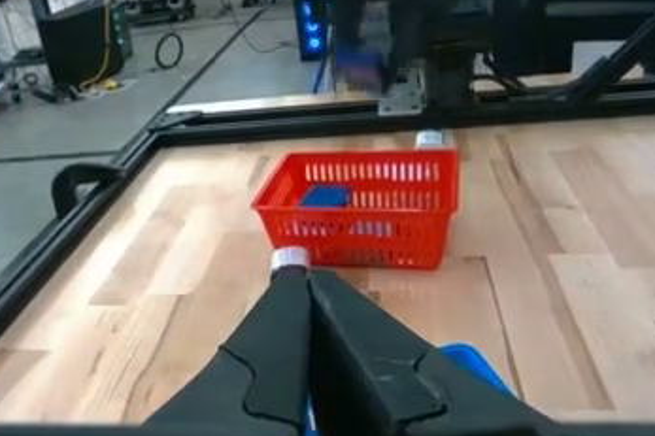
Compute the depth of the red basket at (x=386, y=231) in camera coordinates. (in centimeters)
Around 44.8 cm
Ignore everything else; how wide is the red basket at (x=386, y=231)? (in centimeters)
Around 14.7 cm
